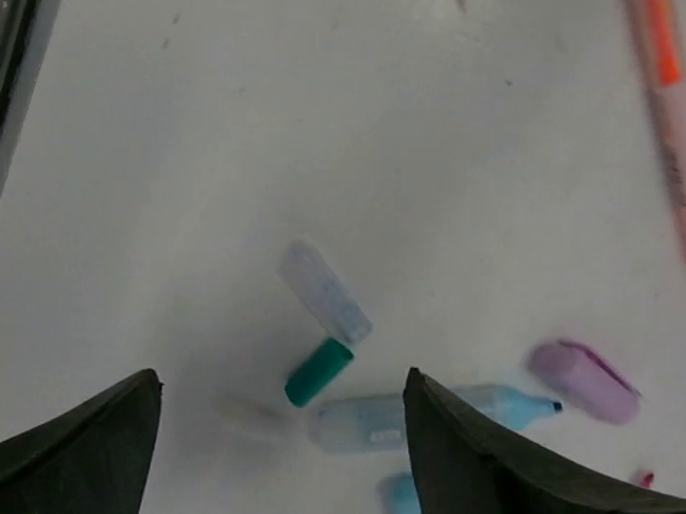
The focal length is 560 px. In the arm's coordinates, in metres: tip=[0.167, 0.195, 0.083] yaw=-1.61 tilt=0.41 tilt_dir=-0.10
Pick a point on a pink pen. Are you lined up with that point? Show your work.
Pink pen: pixel (655, 15)
Where the gripper would land: (281, 275)
Gap right in the image ≈ 0.117 m
Gap up in the image ≈ 0.089 m
Image right, in the arm's axes = (cos(yaw), sin(yaw)) = (cos(-1.61), sin(-1.61)) = (-0.039, -0.999)
Image up, in the arm's axes = (-sin(yaw), cos(yaw)) = (0.999, -0.039)
Move = gap right × image right + gap up × image up = 0.117 × (-0.039, -0.999) + 0.089 × (0.999, -0.039) = (0.084, -0.120) m
Target = tip + move = (0.167, 0.195) + (0.084, -0.120) = (0.251, 0.075) m
Distance to move = √(0.084² + (-0.120)²) = 0.146 m
Lined up (within 0.02 m)? 0.146 ≥ 0.02, so no
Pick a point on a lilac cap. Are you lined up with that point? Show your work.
Lilac cap: pixel (569, 367)
Where the gripper would land: (281, 275)
Gap right in the image ≈ 0.109 m
Gap up in the image ≈ -0.031 m
Image right, in the arm's axes = (cos(yaw), sin(yaw)) = (cos(-1.61), sin(-1.61)) = (-0.039, -0.999)
Image up, in the arm's axes = (-sin(yaw), cos(yaw)) = (0.999, -0.039)
Move = gap right × image right + gap up × image up = 0.109 × (-0.039, -0.999) + (-0.031) × (0.999, -0.039) = (-0.035, -0.108) m
Target = tip + move = (0.167, 0.195) + (-0.035, -0.108) = (0.132, 0.087) m
Distance to move = √((-0.035)² + (-0.108)²) = 0.114 m
Lined up (within 0.02 m)? 0.114 ≥ 0.02, so no
